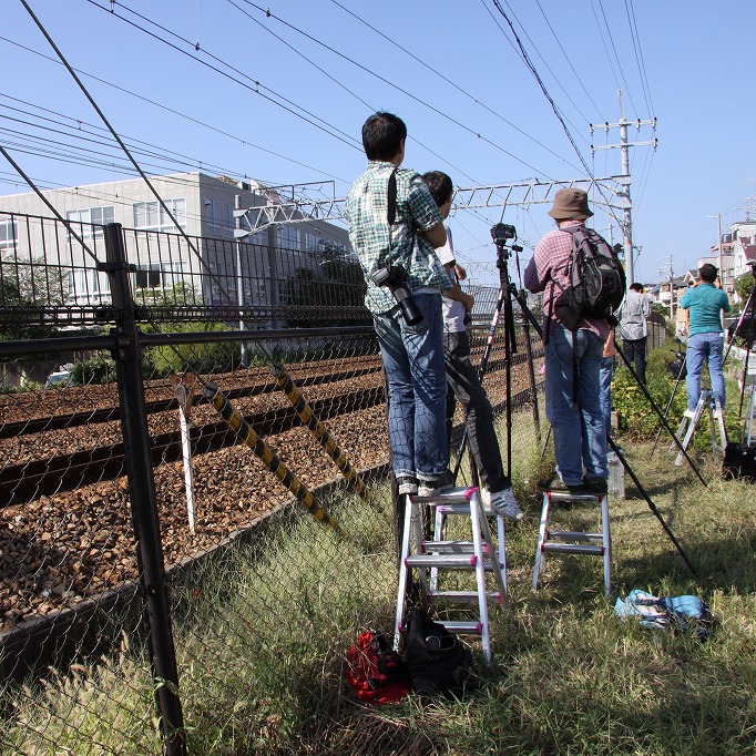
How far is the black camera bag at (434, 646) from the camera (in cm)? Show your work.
Edge pixels: (424, 610), (424, 696)
True size: about 33.1 cm
Size in pixels = 696 - 610 = 86 px
Focal length: about 790 px
Distance = focal length * true size / size in pixels = 790 * 33.1 / 86 = 304.1 cm
